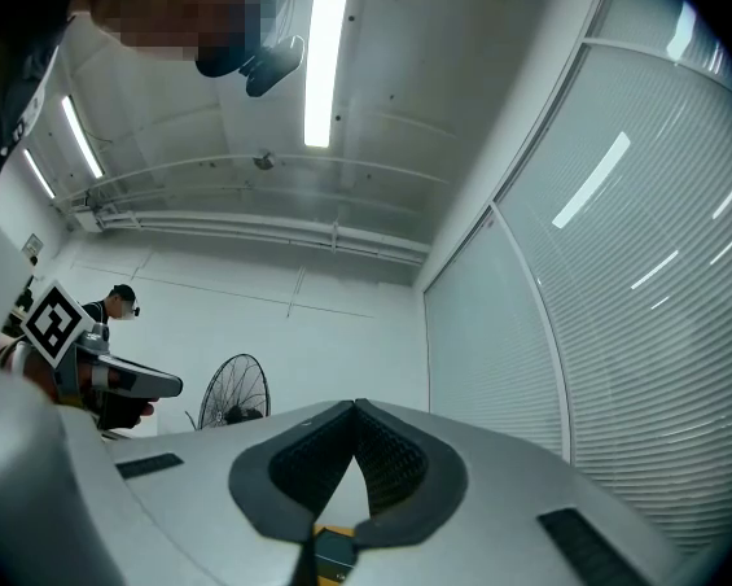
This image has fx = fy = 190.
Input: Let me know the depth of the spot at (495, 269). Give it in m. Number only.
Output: 1.028
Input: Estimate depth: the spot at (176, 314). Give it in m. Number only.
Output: 1.659
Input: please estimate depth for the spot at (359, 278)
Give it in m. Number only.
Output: 2.348
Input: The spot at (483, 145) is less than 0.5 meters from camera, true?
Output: No
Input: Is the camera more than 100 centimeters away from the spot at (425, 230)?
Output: Yes
